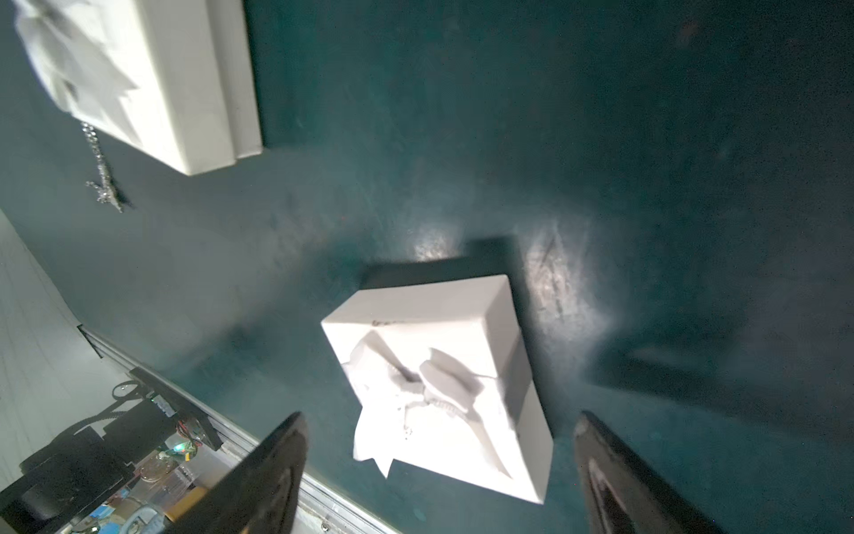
Compared with the jaws, the white lift-off lid jewelry box at 143,65 is off to the left.
The gripper, to aim squarely at the white lift-off lid jewelry box at 143,65, must move in the image up.
